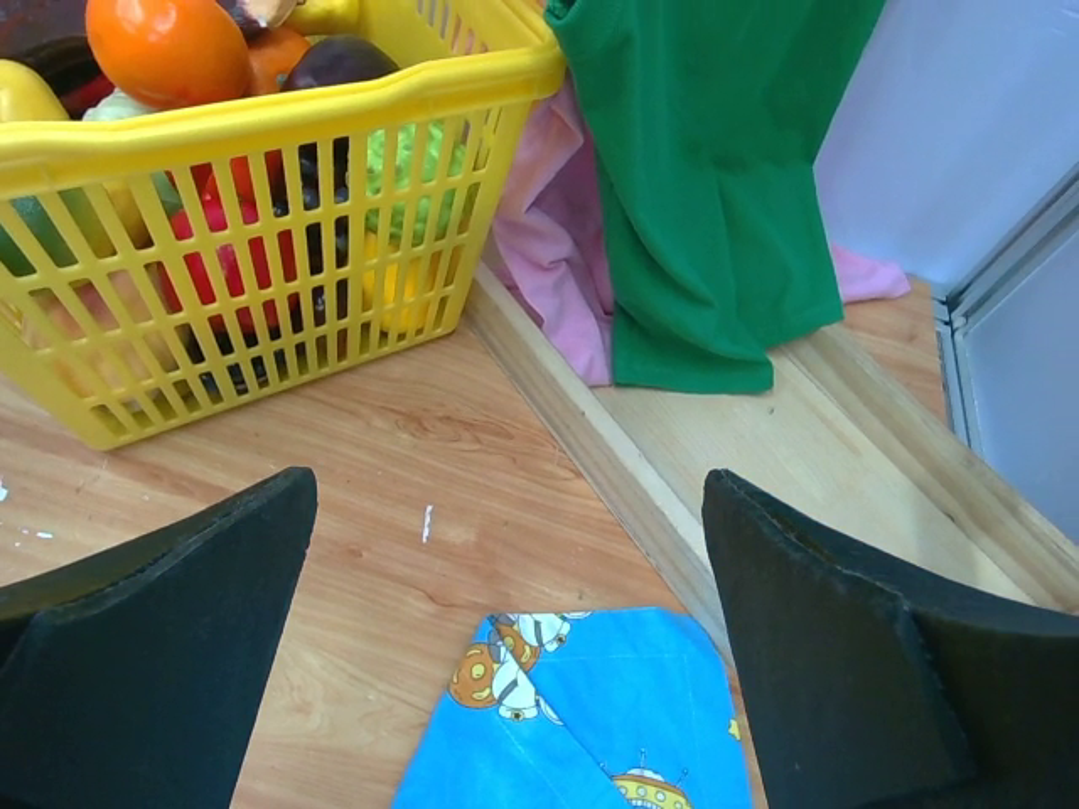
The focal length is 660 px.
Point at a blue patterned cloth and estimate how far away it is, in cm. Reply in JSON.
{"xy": [567, 708], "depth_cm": 37.0}
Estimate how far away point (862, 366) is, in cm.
50.4
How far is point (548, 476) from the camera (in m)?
0.458
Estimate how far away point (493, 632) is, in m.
0.376
